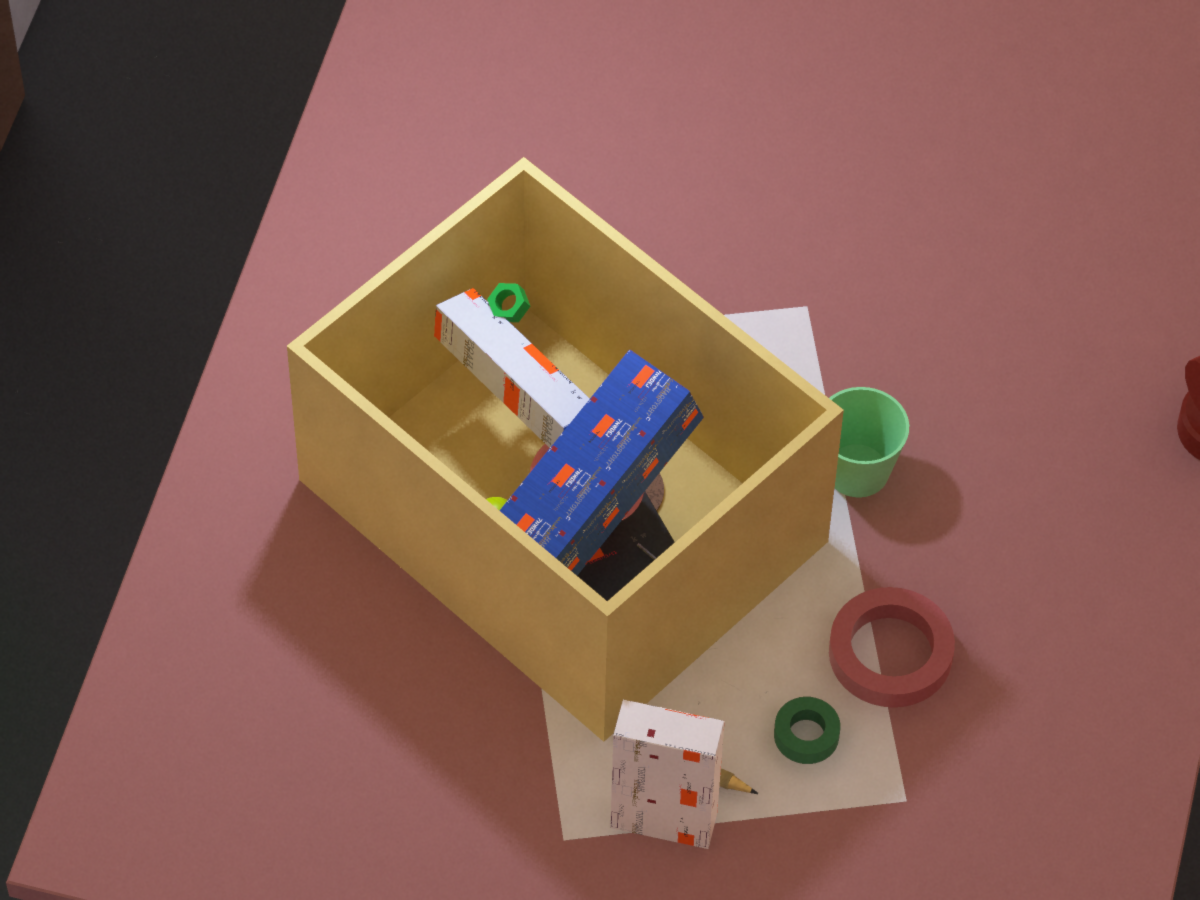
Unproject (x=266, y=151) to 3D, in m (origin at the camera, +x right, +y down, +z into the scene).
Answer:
(-0.432, -0.387, 5.086)

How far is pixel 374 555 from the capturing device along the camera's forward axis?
3.648m

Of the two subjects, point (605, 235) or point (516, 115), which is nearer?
point (605, 235)

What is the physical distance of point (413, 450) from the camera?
3.449 m

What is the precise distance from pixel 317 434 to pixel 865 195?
646 millimetres

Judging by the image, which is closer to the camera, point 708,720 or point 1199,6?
point 708,720

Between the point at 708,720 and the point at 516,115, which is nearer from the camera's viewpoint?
the point at 708,720

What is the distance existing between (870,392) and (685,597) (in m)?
0.321

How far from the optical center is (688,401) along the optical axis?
11.441ft

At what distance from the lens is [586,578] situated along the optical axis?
3.585 m

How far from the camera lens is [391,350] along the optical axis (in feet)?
11.964

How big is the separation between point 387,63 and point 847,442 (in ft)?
2.112

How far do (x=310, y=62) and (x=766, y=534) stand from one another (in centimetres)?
182.2

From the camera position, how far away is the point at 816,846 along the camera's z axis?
3.487 meters

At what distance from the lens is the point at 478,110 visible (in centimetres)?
393.9

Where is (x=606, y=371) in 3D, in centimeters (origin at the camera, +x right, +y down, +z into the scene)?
(0.6, -7.5, 375.9)

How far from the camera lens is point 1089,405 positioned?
3.752 m
